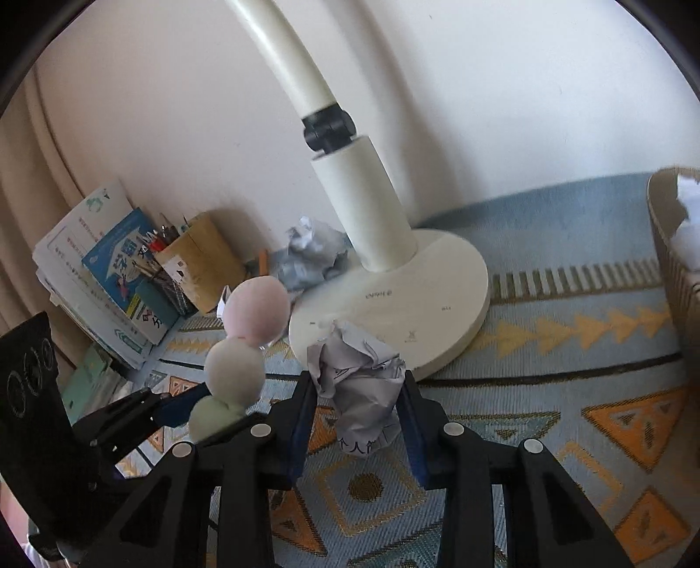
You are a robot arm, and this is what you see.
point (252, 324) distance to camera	132 millimetres
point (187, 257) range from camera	279 millimetres
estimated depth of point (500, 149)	179 millimetres
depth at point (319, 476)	131 millimetres
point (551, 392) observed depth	107 millimetres
